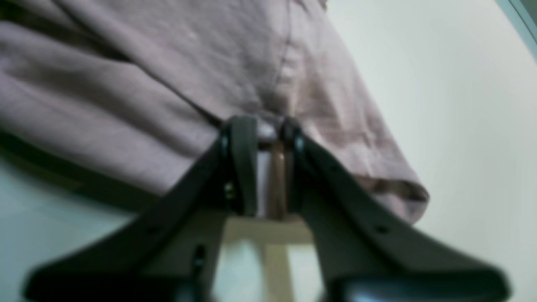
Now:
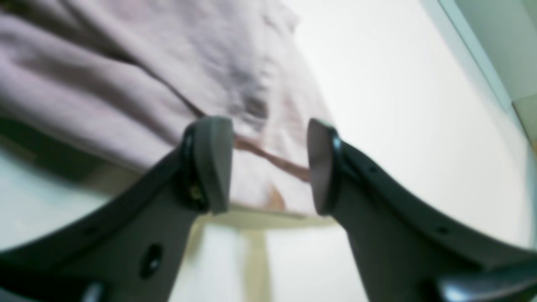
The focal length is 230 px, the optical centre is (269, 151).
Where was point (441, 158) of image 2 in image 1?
[520, 147]
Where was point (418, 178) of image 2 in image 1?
[490, 174]
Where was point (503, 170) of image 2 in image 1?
out of view
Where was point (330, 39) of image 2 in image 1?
[361, 13]
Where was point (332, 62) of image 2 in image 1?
[366, 40]
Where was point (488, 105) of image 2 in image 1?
out of view
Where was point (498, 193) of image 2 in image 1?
out of view
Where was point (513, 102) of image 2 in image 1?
out of view
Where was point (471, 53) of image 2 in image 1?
out of view
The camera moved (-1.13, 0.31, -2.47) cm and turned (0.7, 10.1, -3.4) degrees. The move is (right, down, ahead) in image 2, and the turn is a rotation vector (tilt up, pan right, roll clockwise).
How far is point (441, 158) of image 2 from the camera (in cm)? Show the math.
In image 1: (520, 147)
Lens distortion: too large to triangulate
Depth by eye ≈ 27.6 cm
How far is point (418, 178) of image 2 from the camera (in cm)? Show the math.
In image 1: (490, 174)
Lens distortion: small
Without the rotation = (490, 174) rotated by (-0.7, -10.1, 3.4) degrees = (421, 184)
Shift in y = 184 - 178 = 6 px, too small to triangulate
Depth by eye ≈ 24.6 cm
